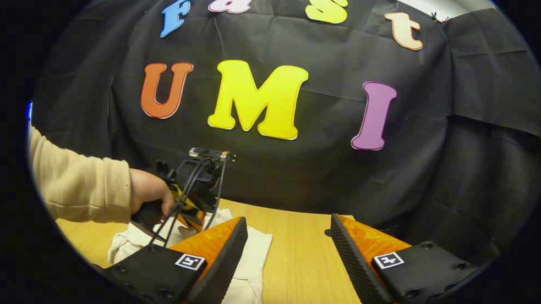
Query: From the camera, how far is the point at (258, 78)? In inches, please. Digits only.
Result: 24.8
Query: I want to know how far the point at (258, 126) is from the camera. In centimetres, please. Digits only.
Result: 68.1
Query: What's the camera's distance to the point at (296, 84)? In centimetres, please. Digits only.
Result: 62.1
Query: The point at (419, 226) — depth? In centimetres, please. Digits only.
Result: 57.4
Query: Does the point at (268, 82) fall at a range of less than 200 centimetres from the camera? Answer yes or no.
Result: yes
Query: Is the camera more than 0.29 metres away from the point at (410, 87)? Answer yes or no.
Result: yes
